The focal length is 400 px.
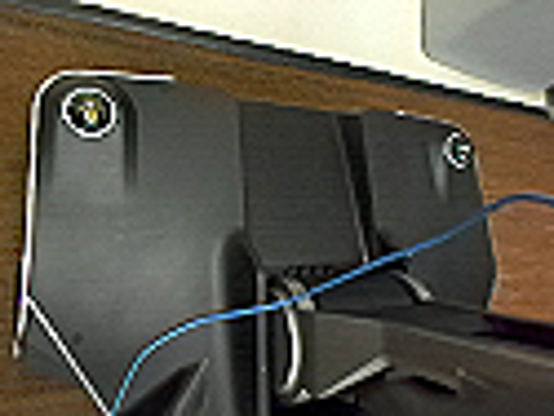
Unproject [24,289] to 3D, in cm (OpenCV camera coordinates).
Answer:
(-24.0, 7.8, 37.3)

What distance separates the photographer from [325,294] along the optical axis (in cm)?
41.1

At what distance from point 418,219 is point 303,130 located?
0.701 ft

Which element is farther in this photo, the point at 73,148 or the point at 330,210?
the point at 330,210

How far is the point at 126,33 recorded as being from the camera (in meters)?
0.71

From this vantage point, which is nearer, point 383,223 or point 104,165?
point 104,165

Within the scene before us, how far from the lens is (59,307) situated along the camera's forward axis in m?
0.38

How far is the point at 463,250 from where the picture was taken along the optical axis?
0.63 meters

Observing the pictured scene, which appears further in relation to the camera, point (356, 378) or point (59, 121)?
point (59, 121)

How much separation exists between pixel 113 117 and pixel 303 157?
0.26 meters

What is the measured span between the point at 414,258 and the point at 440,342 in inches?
11.89

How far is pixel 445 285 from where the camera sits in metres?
0.60

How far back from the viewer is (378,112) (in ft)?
2.00

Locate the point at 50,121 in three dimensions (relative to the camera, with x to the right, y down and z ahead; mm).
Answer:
(-234, -90, 408)

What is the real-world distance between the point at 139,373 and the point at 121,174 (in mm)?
207

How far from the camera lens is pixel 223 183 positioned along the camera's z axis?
474 mm

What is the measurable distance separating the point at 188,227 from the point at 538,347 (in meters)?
0.33

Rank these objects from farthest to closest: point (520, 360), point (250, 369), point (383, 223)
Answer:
point (383, 223) > point (250, 369) > point (520, 360)

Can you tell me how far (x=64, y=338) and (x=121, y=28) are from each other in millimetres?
566

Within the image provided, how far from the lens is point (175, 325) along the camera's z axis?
41.3cm

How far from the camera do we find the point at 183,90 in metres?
0.48

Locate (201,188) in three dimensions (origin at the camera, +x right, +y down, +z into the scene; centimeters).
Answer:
(-8.7, -2.3, 46.3)

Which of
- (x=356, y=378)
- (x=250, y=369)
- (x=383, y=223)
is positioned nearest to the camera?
(x=356, y=378)
